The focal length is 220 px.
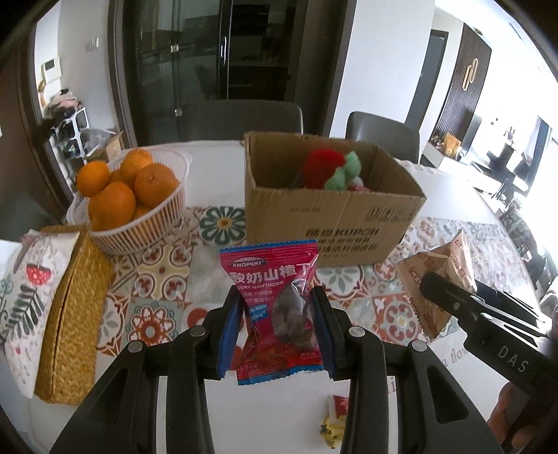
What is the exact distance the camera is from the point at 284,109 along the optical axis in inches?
21.90

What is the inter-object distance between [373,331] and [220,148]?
565 millimetres

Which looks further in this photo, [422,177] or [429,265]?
[422,177]

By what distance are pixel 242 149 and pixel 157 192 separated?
0.34 metres

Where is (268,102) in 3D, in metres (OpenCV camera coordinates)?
(-0.026, -0.400, 0.548)

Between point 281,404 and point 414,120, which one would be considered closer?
point 281,404

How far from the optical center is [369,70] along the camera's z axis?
984 mm

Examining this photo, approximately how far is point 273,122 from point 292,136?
337 millimetres

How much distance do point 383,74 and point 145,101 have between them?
1.69 metres

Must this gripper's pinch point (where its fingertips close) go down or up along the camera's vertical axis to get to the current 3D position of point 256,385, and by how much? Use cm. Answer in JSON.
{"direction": "down", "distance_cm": 14.3}

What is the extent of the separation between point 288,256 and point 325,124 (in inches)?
58.35

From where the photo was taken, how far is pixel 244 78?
2.39m

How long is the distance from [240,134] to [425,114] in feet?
9.56

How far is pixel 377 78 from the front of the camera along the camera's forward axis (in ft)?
3.35

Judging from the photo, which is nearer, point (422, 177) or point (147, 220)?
point (147, 220)

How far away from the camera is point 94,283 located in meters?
0.22

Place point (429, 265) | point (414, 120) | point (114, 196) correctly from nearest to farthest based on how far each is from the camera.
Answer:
1. point (429, 265)
2. point (114, 196)
3. point (414, 120)

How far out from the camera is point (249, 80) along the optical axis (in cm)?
241.9

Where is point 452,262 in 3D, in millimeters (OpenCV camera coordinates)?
(125, 18, 114)

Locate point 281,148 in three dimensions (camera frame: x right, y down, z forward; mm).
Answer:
(8, -137, 311)

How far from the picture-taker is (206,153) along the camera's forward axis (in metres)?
0.53

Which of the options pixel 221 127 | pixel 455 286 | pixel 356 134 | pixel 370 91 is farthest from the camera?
pixel 370 91

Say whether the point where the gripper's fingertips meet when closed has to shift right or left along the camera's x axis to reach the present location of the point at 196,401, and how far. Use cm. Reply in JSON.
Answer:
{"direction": "left", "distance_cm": 2.1}

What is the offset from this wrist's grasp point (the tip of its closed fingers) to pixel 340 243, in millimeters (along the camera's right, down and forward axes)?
(85, -27, 146)

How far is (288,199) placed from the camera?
0.21 meters

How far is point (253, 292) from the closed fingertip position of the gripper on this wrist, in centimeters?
3.1

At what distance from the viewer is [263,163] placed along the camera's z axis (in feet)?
1.07
